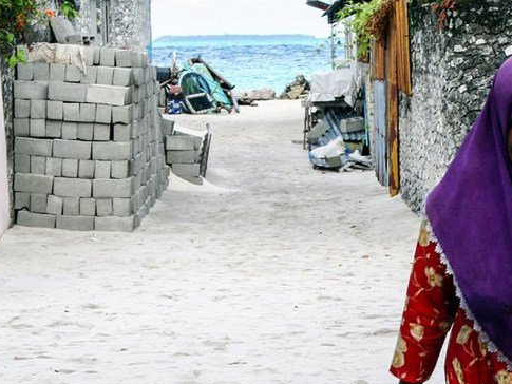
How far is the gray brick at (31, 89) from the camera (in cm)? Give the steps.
Edges: (13, 90), (47, 90)
Actual span ≈ 34.5 cm
Span in pixels = 47 - 13 = 34 px
Focal length ≈ 1280 px
Depth = focal length * actual span / span in pixels = 1280 * 34.5 / 34 = 1298.8 cm
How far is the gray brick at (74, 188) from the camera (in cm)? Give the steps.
Edges: (52, 186), (91, 188)
Actual span ≈ 40.2 cm
Span in pixels = sqrt((91 - 52)^2 + (188 - 186)^2) = 39 px
Depth = focal length * actual span / span in pixels = 1280 * 40.2 / 39 = 1319.4 cm
